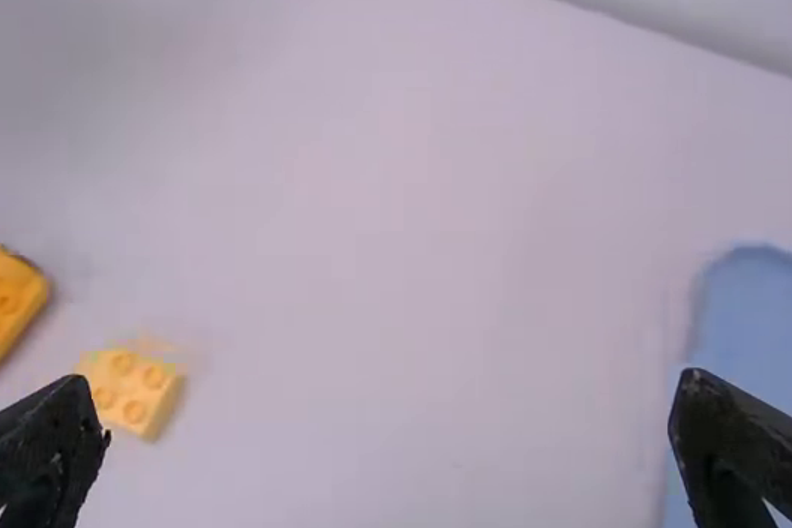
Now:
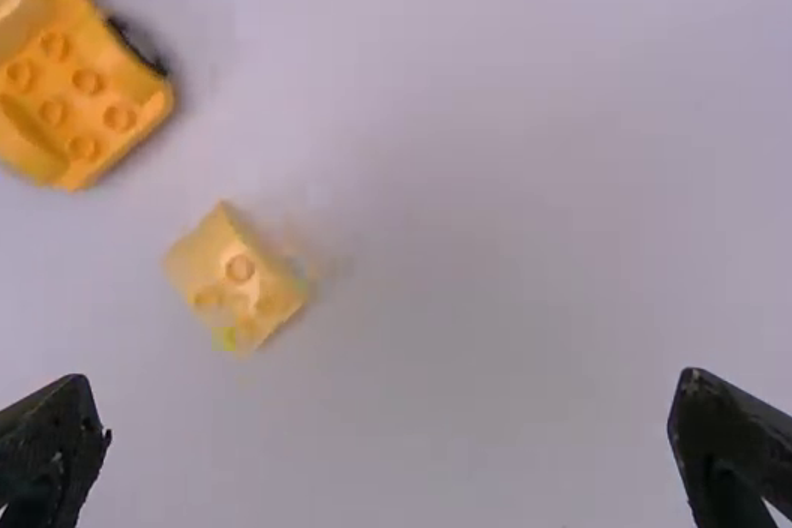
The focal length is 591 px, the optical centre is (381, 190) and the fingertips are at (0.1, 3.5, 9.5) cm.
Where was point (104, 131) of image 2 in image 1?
out of view
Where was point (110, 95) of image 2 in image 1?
out of view
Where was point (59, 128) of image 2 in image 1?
out of view
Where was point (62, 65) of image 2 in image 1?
out of view
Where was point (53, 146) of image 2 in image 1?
out of view
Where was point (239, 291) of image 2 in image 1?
[128, 379]
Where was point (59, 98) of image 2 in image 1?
out of view
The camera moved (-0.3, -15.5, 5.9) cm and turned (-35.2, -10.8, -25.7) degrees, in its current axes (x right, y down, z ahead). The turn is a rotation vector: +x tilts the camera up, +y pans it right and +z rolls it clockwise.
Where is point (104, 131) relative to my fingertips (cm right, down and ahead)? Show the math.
Match in image 1: out of view, so can't triangulate
Depth by eye ≈ 19.6 cm
Right of the camera = (x - centre x) * depth / focal length = (104 - 381) * 19.6 / 591 = -9.2 cm
Down from the camera = (y - centre y) * depth / focal length = (131 - 190) * 19.6 / 591 = -2.0 cm
Offset = (right, down, depth) - fingertips = (-9.2, -2.0, 19.6) - (0.1, 3.5, 9.5) = (-9.3, -5.5, 10.1) cm
If I closed now, would that point be between the fingertips? no
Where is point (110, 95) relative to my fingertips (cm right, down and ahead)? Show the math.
Match in image 1: out of view, so can't triangulate
Depth by eye ≈ 19.5 cm
Right of the camera = (x - centre x) * depth / focal length = (110 - 381) * 19.5 / 591 = -8.9 cm
Down from the camera = (y - centre y) * depth / focal length = (95 - 190) * 19.5 / 591 = -3.1 cm
Offset = (right, down, depth) - fingertips = (-8.9, -3.1, 19.5) - (0.1, 3.5, 9.5) = (-9.0, -6.6, 10.0) cm
If I closed now, would that point be between the fingertips? no
